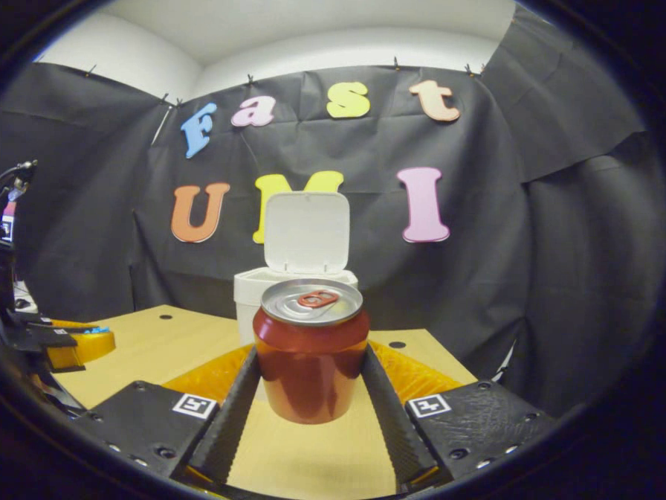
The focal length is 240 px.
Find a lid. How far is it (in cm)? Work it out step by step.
Location: (306, 214)
Edge pixels: (265, 231), (348, 234)
Size in pixels = sqrt((348 - 265)**2 + (234 - 231)**2) = 83 px
True size ~ 18.6 cm
Depth = focal length * true size / size in pixels = 240 * 18.6 / 83 = 53.8 cm
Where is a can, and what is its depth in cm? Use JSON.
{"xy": [309, 322], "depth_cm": 9.9}
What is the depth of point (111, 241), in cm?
82.7
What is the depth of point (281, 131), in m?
0.941
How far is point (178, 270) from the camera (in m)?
0.941
